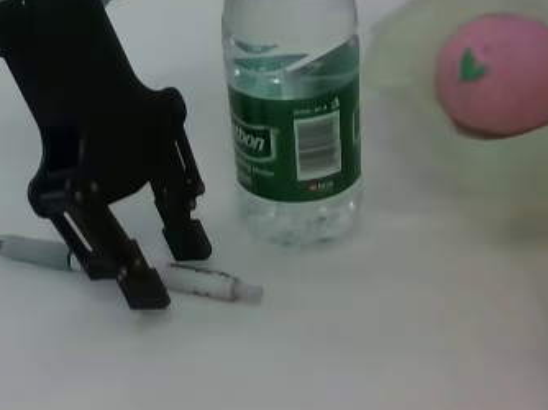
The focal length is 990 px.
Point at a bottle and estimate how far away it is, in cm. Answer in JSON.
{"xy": [292, 59], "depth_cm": 42.0}
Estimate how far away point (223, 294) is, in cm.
45.2
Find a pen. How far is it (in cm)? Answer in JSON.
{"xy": [202, 281], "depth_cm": 46.0}
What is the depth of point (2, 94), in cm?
67.3
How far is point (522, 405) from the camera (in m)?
0.370
